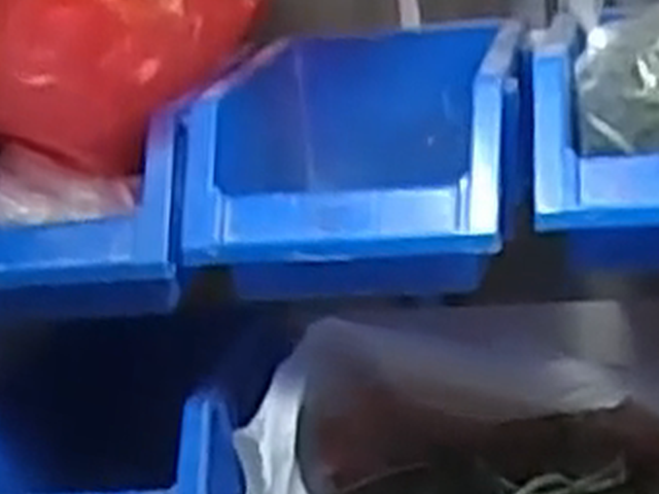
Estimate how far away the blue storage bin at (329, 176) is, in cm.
56.8
